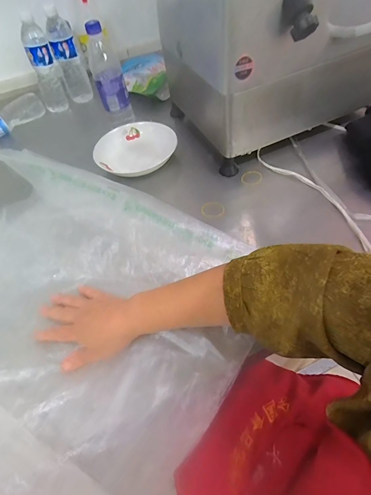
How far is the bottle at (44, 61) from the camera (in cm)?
78.6
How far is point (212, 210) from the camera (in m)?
0.549
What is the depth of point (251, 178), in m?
0.600
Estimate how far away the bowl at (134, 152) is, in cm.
67.6
